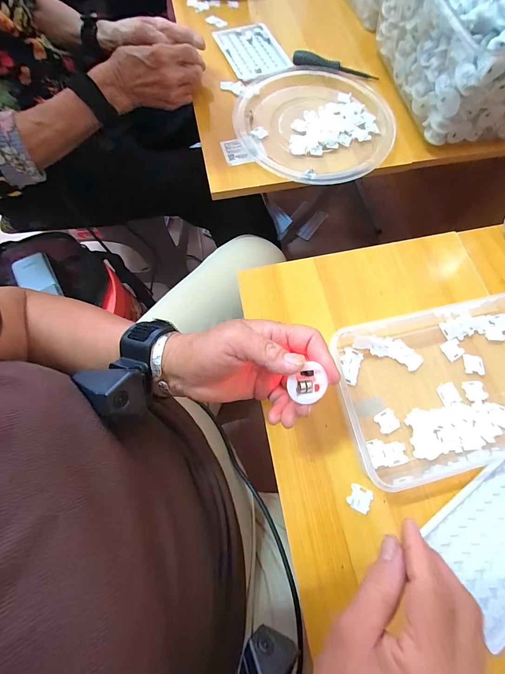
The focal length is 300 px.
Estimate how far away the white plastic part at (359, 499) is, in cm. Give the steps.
Edges: (364, 487), (355, 511)
Actual span ≈ 2.4 cm
Apparent span = √((364 - 355)² + (511 - 487)²) = 26 px
Distance = focal length · actual span / apparent span = 300 · 2.4 / 26 = 27.7 cm
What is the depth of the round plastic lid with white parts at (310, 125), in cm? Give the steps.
Edges: (233, 126), (396, 126)
Actual span ≈ 24.8 cm
Apparent span = 396 - 233 = 163 px
Distance = focal length · actual span / apparent span = 300 · 24.8 / 163 = 45.6 cm
